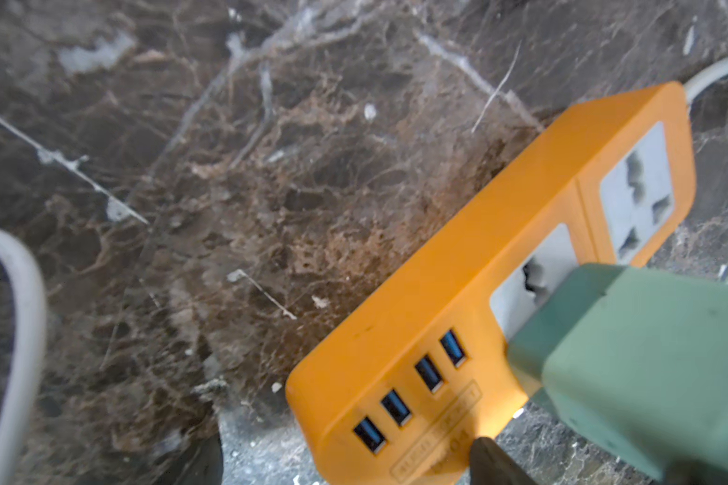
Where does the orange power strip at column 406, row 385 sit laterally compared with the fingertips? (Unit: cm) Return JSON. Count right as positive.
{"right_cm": 1.7}
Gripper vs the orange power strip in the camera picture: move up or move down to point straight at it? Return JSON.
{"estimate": "up"}
